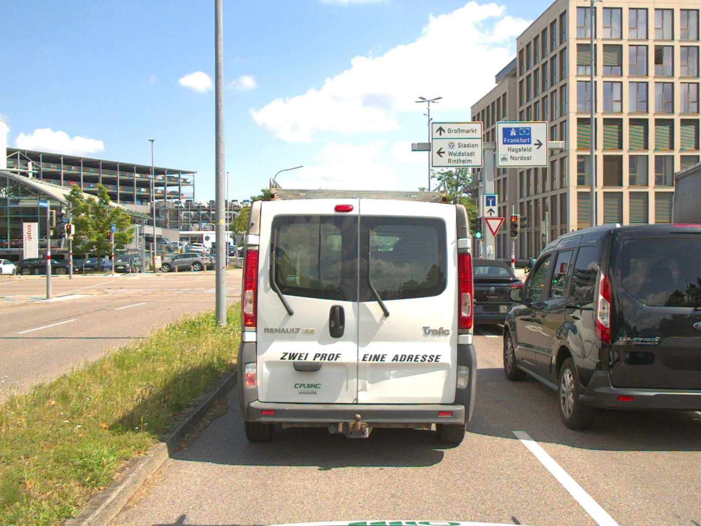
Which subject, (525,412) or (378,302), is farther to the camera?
(525,412)

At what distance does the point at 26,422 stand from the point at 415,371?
3350mm

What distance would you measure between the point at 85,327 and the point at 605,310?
43.1ft

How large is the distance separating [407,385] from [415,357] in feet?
0.69

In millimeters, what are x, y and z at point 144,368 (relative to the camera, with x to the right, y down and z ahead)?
(-2317, 1133, 8043)

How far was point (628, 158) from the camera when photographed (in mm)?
70598

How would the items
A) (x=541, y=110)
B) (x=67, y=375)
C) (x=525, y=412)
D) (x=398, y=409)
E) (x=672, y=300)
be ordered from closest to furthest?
(x=398, y=409) → (x=672, y=300) → (x=525, y=412) → (x=67, y=375) → (x=541, y=110)

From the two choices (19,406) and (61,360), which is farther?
(61,360)

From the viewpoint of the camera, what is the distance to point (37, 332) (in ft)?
50.5

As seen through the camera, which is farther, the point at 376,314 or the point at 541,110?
the point at 541,110

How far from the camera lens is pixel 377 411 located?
5.14 metres

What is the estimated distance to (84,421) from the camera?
596cm

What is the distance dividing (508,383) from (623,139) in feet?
223

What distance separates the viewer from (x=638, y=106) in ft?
232

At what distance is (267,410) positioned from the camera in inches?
204

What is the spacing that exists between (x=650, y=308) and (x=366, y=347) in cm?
236

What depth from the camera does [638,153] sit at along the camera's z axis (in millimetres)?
70578

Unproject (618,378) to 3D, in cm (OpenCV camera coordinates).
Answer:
(219, 90, 572)

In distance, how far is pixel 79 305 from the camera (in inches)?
929

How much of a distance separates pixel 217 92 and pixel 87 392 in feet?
23.5

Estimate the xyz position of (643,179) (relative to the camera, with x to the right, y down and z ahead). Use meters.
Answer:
(29.74, -8.01, 71.05)

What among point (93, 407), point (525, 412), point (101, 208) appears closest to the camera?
point (93, 407)

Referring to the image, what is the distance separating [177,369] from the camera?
25.9ft
